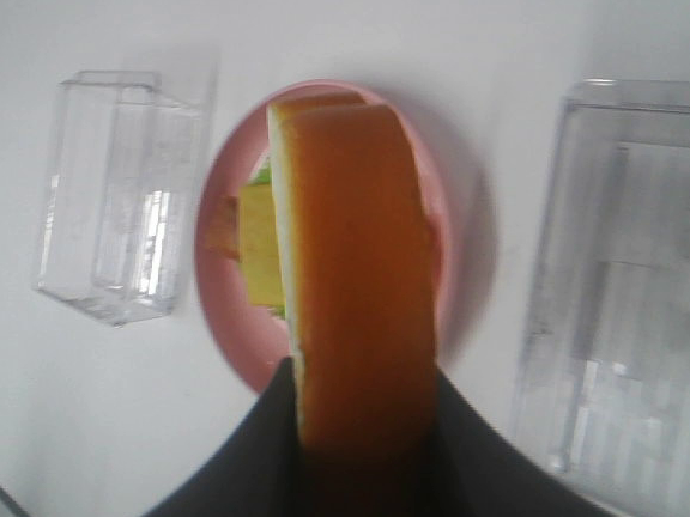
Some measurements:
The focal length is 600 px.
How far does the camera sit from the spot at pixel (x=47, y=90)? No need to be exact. 62 cm
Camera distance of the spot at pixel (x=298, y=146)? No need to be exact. 9 cm
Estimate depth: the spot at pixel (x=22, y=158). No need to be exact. 65 cm
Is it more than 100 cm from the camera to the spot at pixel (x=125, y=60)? no
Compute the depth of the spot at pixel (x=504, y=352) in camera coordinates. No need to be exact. 32 cm
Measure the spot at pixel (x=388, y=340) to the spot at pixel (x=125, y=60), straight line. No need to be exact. 54 cm
